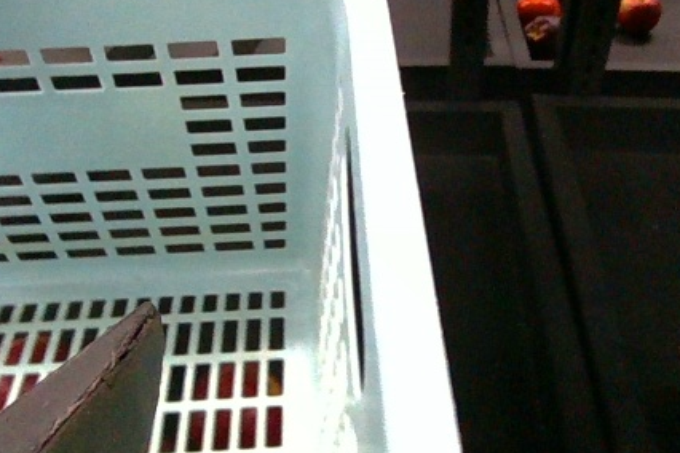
jaw tips to the basket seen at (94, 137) forward along the approach axis (cm) = 20.1
the basket lateral displacement from the fingertips (cm; use signs: + is right) = -14.2
